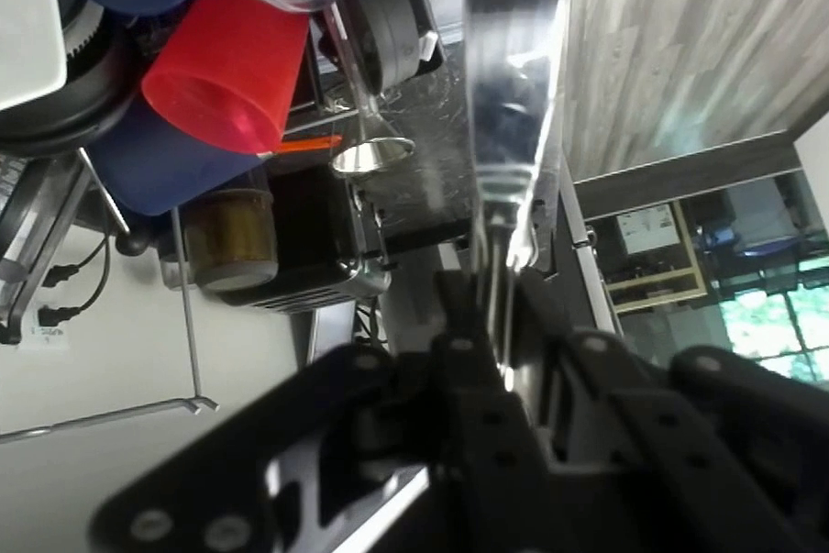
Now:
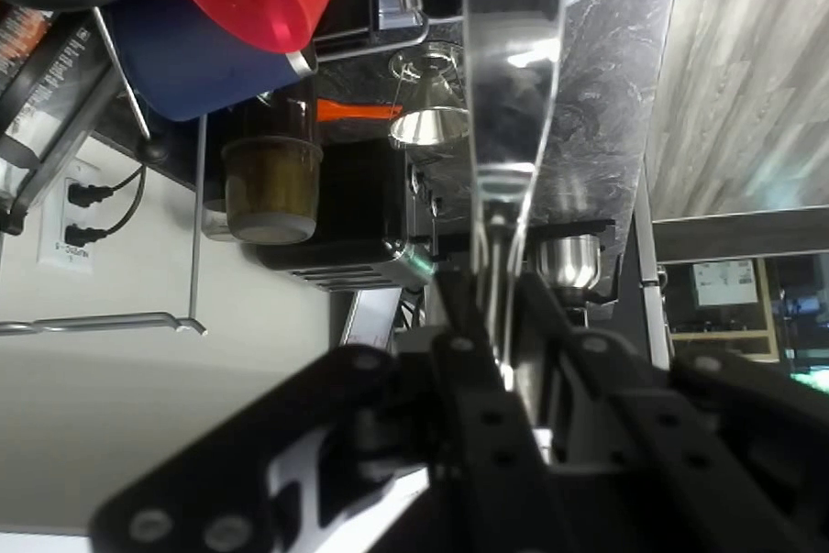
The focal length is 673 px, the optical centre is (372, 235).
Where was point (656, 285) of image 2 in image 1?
[587, 245]
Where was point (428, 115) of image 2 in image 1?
[366, 147]
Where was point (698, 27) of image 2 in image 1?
[588, 1]
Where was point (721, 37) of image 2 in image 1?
[609, 6]
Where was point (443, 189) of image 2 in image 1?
[383, 199]
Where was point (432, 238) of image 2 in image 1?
[382, 250]
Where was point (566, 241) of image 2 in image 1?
hidden
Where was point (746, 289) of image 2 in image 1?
[667, 231]
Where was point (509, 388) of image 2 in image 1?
on the gripper
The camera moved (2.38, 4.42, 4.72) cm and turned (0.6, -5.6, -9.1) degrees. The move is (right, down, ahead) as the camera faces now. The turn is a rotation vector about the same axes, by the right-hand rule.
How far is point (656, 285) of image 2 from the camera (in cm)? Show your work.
Match in image 1: (587, 245)
Lens distortion: small
Without the rotation = (587, 245) rotated by (-0.6, 5.6, 9.1) degrees = (657, 293)
Disparity in y = 293 − 285 = 8 px, too small to triangulate
Depth ≈ 321.2 cm
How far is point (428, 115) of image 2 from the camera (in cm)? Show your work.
Match in image 1: (366, 147)
Lens distortion: small
Without the rotation = (366, 147) rotated by (-0.6, 5.6, 9.1) degrees = (445, 159)
Disparity in y = 159 − 115 = 44 px
Pixels from centre = 159 − 235 = -76 px
Depth = (focal length × move down − pixels from centre × move ahead) / disparity = (673 × 4.42 − (-76) × 4.72) / 44 = (2974.66 − (-358.72)) / 44 = 3333.38 / 44 = 75.8 cm
